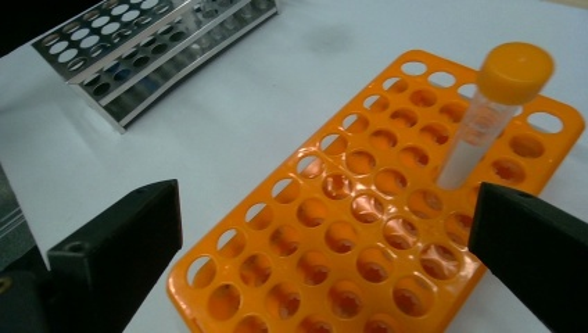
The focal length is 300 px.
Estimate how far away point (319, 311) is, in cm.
14.6
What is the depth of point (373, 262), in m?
0.157
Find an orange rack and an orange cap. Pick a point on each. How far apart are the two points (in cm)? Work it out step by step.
Orange rack: pixel (336, 254), depth ≈ 15.9 cm
Orange cap: pixel (517, 65), depth ≈ 10.0 cm
Difference across the image ≈ 9.6 cm
Depth difference = 15.9 - 10.0 = 5.9 cm
Straight-line distance = sqrt(difference across the image^2 + depth difference^2) = sqrt(9.6^2 + 5.9^2) = 11.3 cm
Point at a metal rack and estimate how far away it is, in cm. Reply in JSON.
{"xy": [121, 52], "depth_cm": 27.5}
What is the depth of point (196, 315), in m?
0.156
